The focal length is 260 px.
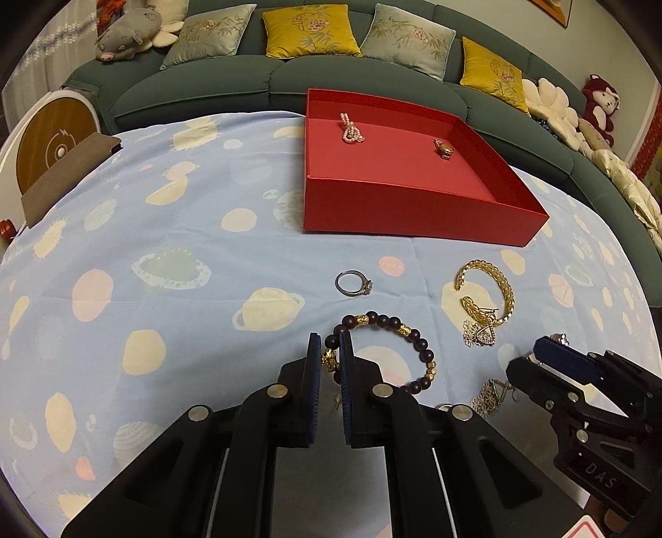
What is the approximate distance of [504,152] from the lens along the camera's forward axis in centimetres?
75.4

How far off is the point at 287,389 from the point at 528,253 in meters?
0.279

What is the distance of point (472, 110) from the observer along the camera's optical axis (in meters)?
0.695

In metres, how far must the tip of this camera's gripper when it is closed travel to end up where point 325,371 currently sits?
0.020

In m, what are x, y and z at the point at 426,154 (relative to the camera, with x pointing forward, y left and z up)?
(0.303, -0.127, 0.168)

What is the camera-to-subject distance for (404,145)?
0.305 meters

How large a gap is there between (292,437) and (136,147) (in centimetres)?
40.2

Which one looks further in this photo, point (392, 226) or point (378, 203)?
point (392, 226)

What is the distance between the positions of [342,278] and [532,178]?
45.3 cm

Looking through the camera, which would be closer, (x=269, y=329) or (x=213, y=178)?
(x=269, y=329)

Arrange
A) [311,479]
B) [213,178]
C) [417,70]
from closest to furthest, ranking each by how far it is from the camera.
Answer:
[311,479] → [213,178] → [417,70]

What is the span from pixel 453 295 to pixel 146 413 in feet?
0.722

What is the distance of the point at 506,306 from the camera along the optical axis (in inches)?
6.97

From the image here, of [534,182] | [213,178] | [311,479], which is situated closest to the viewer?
[311,479]

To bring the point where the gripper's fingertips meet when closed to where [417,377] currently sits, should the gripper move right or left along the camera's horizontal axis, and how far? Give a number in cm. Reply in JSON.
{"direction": "right", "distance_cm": 5.1}

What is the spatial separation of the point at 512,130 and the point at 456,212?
96.4 cm

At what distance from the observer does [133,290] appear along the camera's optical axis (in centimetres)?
14.6

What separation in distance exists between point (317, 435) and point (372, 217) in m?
0.148

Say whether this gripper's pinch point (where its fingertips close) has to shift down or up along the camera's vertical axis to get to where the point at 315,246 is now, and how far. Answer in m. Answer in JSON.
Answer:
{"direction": "up", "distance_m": 0.058}

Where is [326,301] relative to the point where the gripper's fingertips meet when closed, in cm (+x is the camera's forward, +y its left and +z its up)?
(3.2, 0.4, 2.0)

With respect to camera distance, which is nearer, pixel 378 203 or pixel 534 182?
pixel 378 203

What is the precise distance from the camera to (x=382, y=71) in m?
0.698

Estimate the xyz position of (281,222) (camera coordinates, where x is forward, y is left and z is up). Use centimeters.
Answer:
(19.8, 4.0, 4.5)

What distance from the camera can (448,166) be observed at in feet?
0.965

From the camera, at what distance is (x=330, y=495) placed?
0.097 m

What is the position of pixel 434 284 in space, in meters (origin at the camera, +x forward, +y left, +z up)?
(0.180, -0.076, -0.005)

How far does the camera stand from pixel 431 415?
0.232ft
